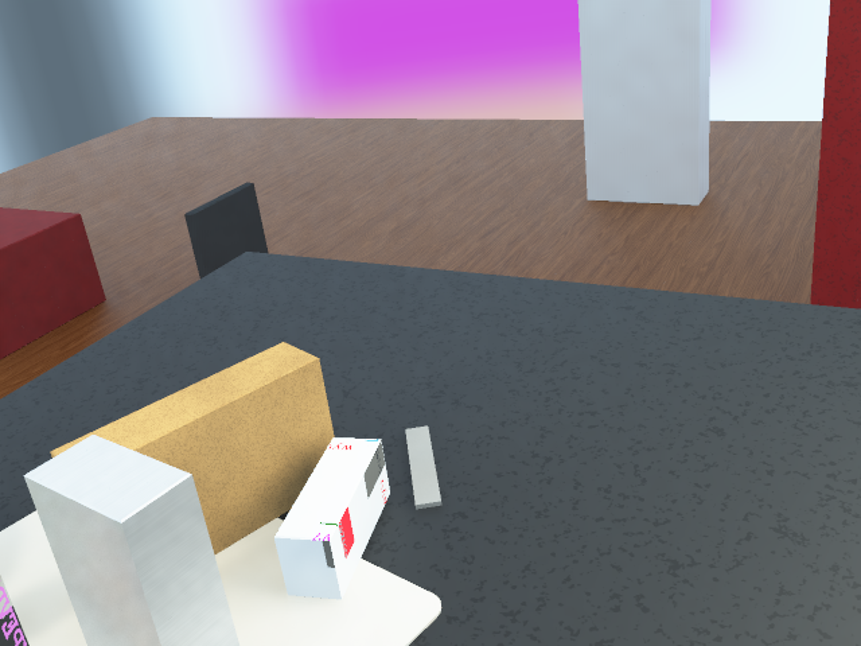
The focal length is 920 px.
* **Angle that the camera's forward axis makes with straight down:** 64°
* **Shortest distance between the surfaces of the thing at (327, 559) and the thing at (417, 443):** 1.4 centimeters
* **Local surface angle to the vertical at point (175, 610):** 0°
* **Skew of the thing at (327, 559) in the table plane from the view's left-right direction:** 76°
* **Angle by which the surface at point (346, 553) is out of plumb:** 0°
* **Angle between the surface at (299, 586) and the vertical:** 0°
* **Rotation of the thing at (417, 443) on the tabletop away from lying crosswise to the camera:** 85°
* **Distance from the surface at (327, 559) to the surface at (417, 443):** 14.5 centimeters
